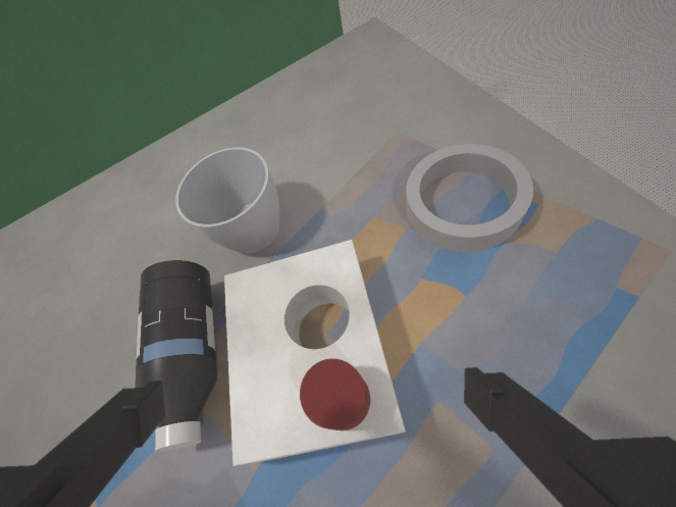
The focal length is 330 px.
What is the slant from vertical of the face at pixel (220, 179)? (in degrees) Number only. 9
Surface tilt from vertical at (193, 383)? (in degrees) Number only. 28
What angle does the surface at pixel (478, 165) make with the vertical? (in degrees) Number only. 0
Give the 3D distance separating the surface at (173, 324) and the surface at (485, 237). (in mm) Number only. 249
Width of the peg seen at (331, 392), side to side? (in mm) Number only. 38
